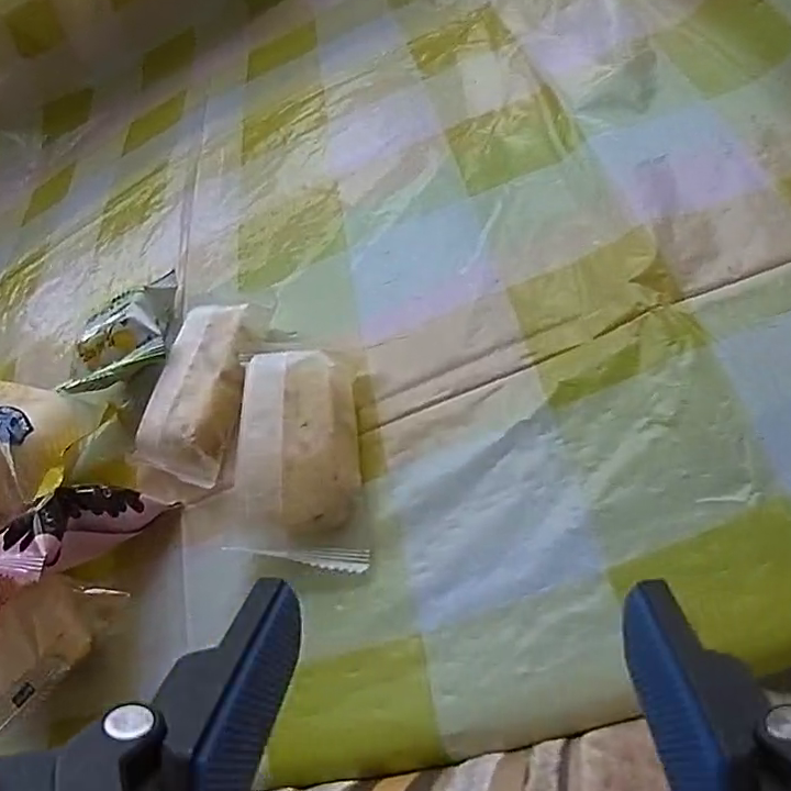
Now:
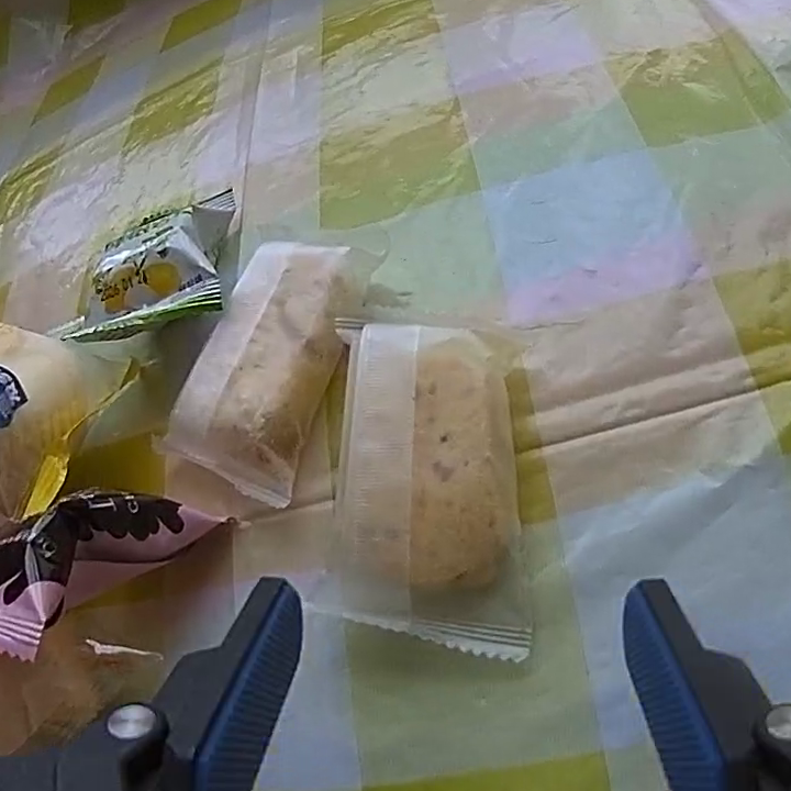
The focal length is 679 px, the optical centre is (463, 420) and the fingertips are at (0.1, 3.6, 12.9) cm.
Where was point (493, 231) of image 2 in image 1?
[354, 279]
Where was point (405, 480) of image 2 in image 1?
[277, 453]
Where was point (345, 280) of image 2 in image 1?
[248, 328]
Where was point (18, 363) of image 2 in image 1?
[26, 405]
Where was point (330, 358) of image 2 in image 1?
[239, 383]
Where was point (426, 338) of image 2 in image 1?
[292, 359]
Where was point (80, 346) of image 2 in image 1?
[71, 396]
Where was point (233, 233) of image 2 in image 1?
[178, 303]
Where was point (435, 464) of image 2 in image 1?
[299, 441]
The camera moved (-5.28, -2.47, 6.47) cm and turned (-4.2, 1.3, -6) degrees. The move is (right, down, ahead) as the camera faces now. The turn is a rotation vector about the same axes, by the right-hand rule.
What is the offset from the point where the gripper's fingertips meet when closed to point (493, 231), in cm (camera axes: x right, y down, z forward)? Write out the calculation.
In image 1: (354, 279)
Lens distortion: small
Without the rotation = (354, 279) rotated by (4.2, -1.3, 6) degrees = (354, 214)
Disparity in x = 354 - 493 = -139 px
Pixels from centre = 354 - 463 = -109 px
Depth = (focal length * move right - pixels from centre * move ahead) / disparity = (679 * (-5.28) - (-109) * 6.47) / (-139) = (-3585.12 - (-705.23)) / (-139) = -2879.89 / (-139) = 20.7 cm
Right of the camera ~ 1.0 cm
Down from the camera ~ -5.9 cm
Offset = (right, down, depth) - fingertips = (1.0, -5.9, 20.7) - (0.1, 3.6, 12.9) = (0.9, -9.5, 7.8) cm
Between the fingers? no
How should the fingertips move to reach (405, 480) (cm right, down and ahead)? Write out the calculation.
In image 1: (277, 453)
Lens distortion: small
Without the rotation = (277, 453) rotated by (4.2, -1.3, 6) degrees = (260, 383)
Disparity in x = 260 - 405 = -145 px
Pixels from centre = 260 - 463 = -203 px
Depth = (focal length * move right - pixels from centre * move ahead) / disparity = (679 * (-5.28) - (-203) * 6.47) / (-145) = (-3585.12 - (-1313.41)) / (-145) = -2271.71 / (-145) = 15.7 cm
Right of the camera = (x - centre x) * depth / focal length = (405 - 463) * 15.7 / 679 = -1.3 cm
Down from the camera = (y - centre y) * depth / focal length = (480 - 420) * 15.7 / 679 = 1.4 cm
Offset = (right, down, depth) - fingertips = (-1.3, 1.4, 15.7) - (0.1, 3.6, 12.9) = (-1.4, -2.2, 2.8) cm
Between the fingers? no
